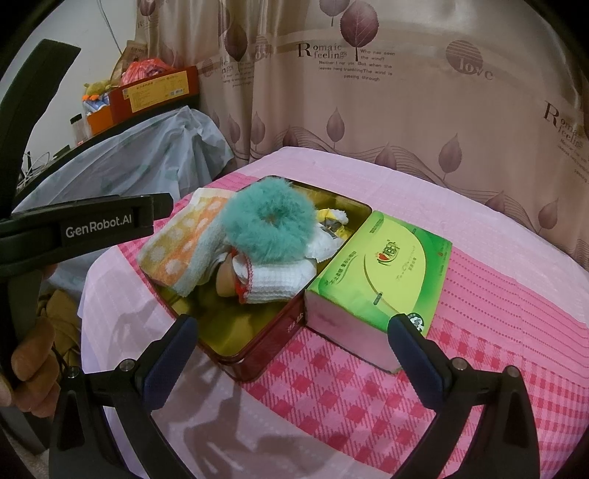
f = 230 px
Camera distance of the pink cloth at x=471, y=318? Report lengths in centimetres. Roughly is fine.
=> around 19 centimetres
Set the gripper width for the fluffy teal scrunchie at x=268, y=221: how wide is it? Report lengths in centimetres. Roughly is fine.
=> around 8 centimetres
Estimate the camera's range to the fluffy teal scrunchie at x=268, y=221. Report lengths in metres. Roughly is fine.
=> around 0.19 metres
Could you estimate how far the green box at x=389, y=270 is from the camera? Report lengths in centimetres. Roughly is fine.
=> around 17 centimetres
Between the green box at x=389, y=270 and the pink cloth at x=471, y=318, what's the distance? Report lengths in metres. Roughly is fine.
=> around 0.14 metres
